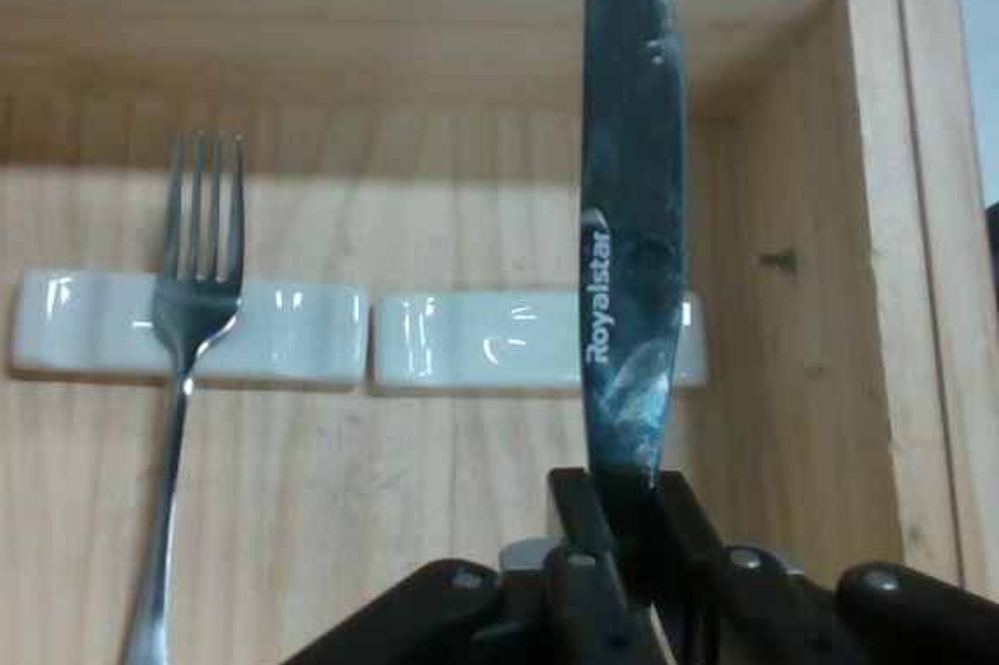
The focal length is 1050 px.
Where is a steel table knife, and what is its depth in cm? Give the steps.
Pixel: (632, 235)
Edge pixels: (582, 223), (686, 223)
Apparent size = 686 - 582 = 104 px
Actual size ≈ 1.7 cm
Depth = focal length · actual size / apparent size = 1050 · 1.7 / 104 = 17.2 cm
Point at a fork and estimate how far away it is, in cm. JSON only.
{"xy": [180, 429], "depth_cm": 34.3}
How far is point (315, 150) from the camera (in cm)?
38.1
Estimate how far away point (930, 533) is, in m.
0.27
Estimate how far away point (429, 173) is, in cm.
38.2
